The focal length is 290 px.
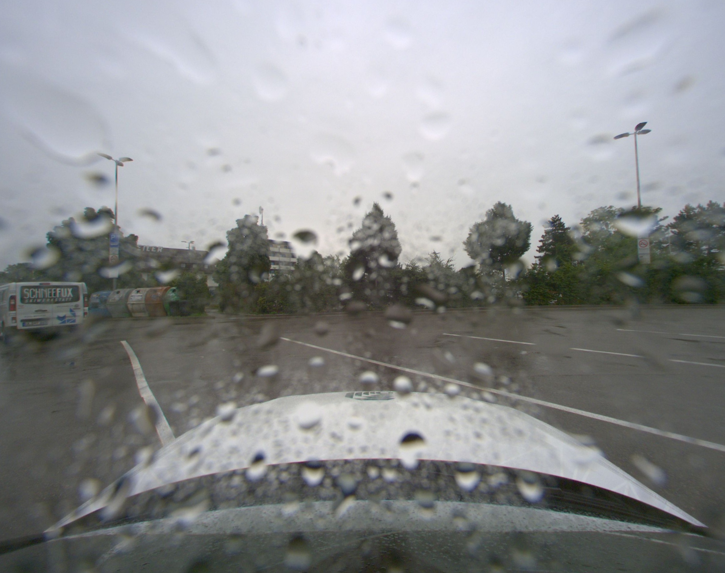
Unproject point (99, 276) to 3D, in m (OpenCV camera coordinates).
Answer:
(-17.93, -0.70, 20.26)

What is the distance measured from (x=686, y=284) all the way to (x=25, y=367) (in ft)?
97.3

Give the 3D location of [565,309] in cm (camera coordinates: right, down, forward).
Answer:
(986, 110, 1414)

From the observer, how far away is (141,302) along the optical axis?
17.2 metres

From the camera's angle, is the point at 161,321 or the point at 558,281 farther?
the point at 558,281

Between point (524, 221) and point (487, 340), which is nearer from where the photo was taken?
point (487, 340)

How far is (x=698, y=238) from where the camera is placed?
109ft

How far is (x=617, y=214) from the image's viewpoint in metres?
42.5

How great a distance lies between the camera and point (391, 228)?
18.2 meters

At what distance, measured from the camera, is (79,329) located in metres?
10.3

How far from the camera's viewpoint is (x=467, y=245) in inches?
722

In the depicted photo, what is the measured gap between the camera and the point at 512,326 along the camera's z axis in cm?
941

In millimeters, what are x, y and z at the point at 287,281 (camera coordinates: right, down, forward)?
(-4538, -313, 17980)

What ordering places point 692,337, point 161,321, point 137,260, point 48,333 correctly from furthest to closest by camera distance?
1. point 137,260
2. point 161,321
3. point 48,333
4. point 692,337

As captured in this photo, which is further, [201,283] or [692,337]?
[201,283]

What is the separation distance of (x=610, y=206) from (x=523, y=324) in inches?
1910

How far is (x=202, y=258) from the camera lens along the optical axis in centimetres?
7004

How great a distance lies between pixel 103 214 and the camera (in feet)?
71.1

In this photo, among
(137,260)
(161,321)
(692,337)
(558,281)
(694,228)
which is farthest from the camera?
(694,228)

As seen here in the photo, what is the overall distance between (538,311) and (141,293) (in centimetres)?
2158

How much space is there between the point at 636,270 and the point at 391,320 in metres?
15.6

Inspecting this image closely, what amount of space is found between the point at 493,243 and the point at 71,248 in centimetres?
2684

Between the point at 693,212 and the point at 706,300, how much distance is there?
99.3 feet
